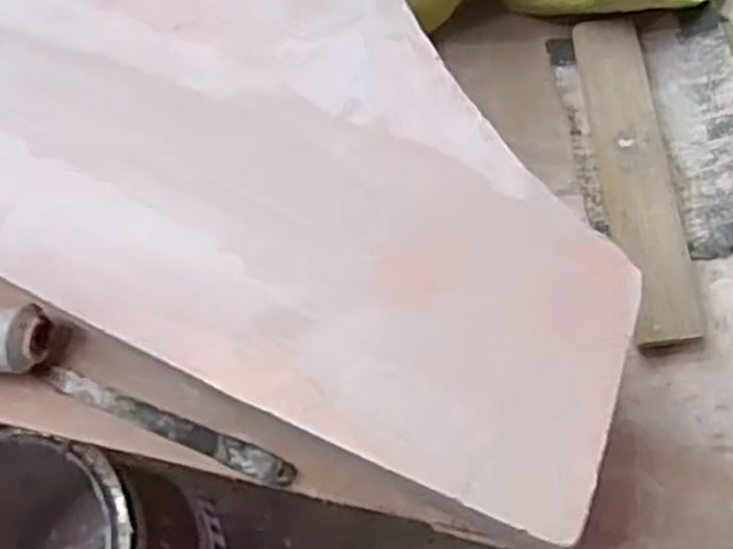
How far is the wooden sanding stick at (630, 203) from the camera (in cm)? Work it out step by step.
Edges: (596, 19), (675, 345)
Real size ≈ 19.3 cm
Size in the image = √((675 − 596)² + (345 − 19)²) = 335 px
Focal length ≈ 800 px
Distance = focal length × real size / size in the image = 800 × 19.3 / 335 = 46.1 cm
